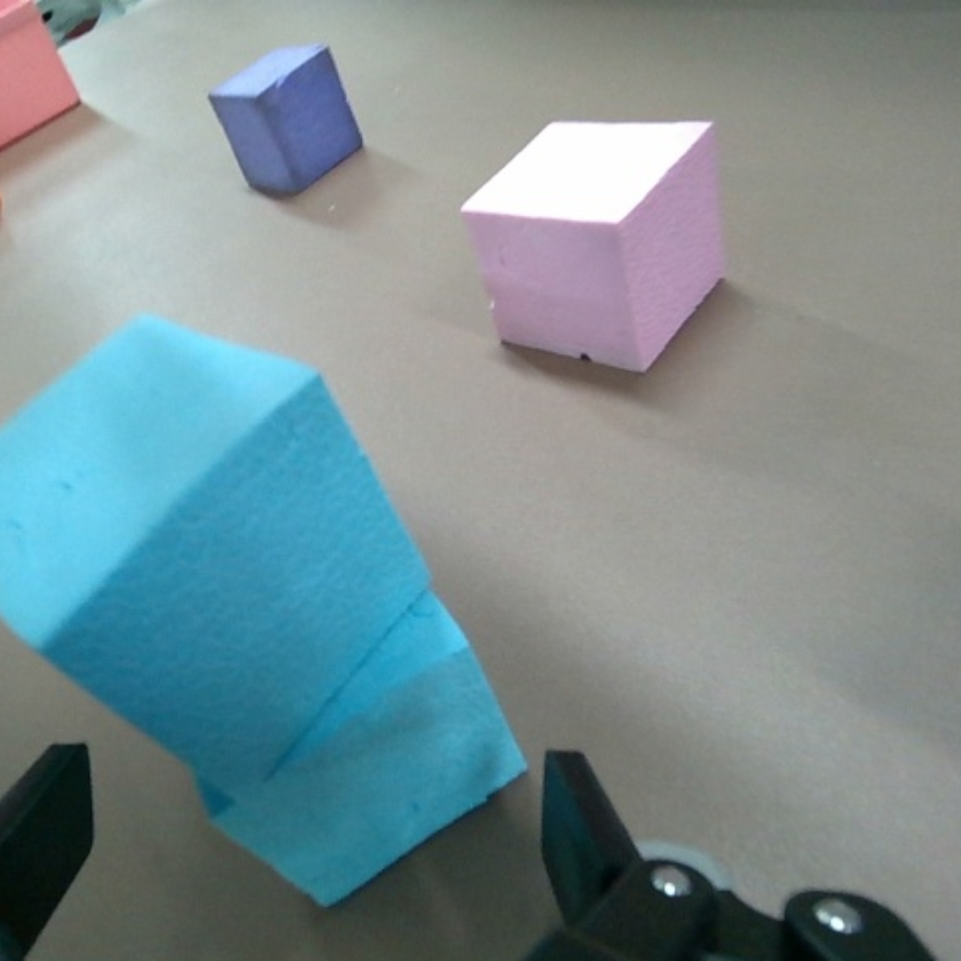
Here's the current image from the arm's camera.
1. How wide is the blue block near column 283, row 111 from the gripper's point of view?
7.8 cm.
